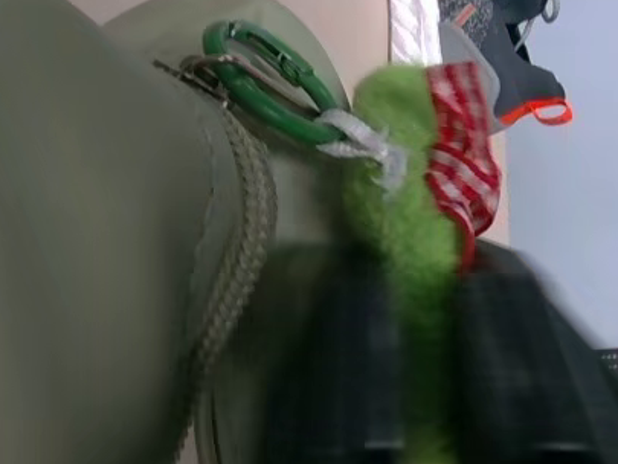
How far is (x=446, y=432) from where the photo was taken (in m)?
0.075

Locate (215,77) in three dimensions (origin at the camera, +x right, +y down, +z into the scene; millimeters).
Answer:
(-13, -23, 88)

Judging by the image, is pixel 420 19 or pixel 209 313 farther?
pixel 420 19

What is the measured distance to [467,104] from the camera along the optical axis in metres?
0.085

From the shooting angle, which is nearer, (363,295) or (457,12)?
(363,295)

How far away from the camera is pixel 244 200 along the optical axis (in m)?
0.085

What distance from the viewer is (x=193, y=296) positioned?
0.252 feet

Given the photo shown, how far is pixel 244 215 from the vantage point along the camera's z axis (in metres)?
0.084

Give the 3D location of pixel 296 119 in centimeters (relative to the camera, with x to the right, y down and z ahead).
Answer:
(-0.2, -1.6, 8.7)

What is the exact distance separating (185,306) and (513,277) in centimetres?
4.1

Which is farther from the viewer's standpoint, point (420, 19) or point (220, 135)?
point (420, 19)

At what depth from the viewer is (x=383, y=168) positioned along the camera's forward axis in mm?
81

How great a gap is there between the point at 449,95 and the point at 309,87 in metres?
0.021

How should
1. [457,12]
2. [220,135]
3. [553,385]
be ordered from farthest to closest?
[457,12] > [220,135] > [553,385]

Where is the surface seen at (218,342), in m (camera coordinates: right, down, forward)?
(-0.011, 0.013, 0.076)

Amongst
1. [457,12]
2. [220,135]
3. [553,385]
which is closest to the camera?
[553,385]

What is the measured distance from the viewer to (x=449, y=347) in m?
0.075

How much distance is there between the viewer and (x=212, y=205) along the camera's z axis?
0.272 ft

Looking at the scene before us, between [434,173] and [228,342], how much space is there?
0.115 ft

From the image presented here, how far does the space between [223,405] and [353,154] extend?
0.036 metres

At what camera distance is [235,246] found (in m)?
0.082

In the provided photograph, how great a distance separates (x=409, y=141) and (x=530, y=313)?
29 mm
